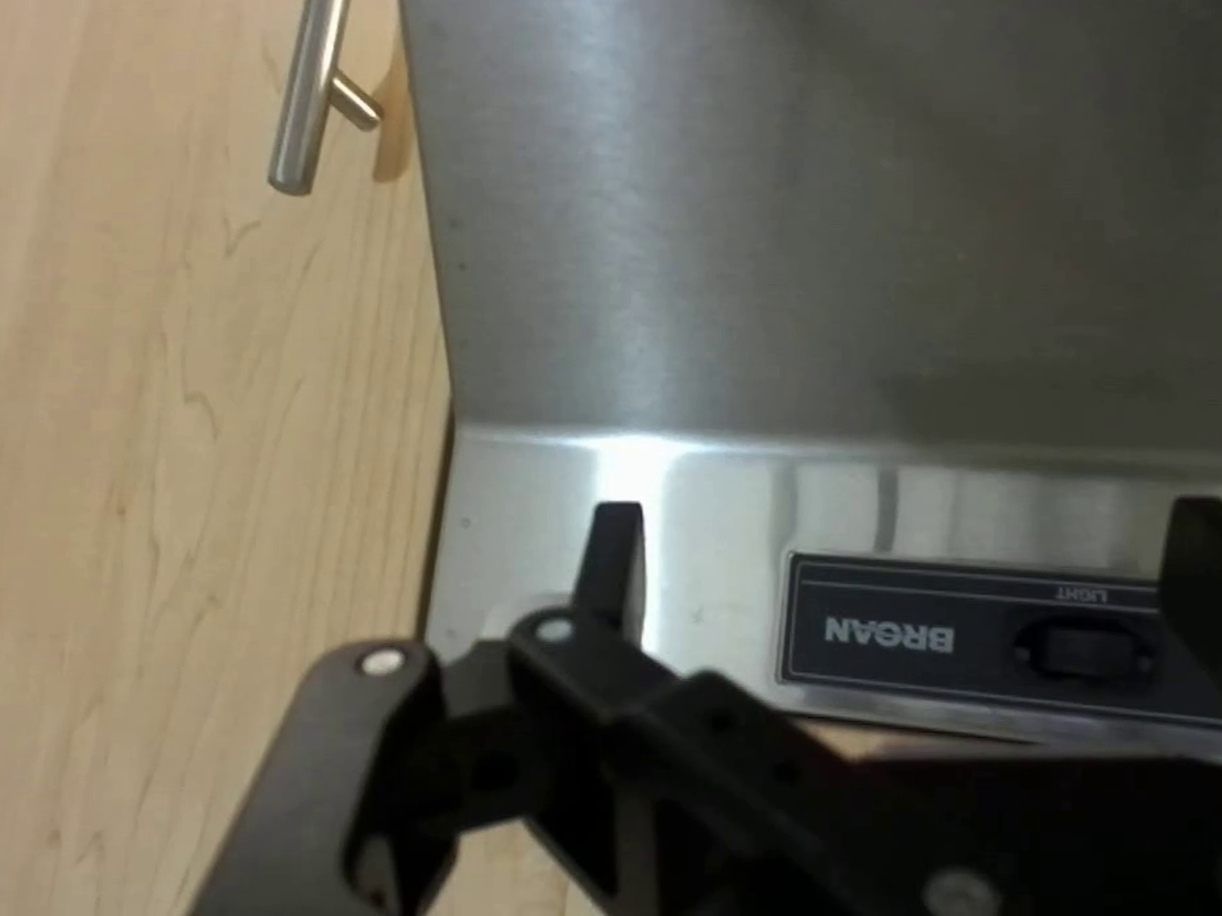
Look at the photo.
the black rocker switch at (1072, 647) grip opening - 1.4 centimetres
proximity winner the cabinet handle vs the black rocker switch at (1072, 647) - the black rocker switch
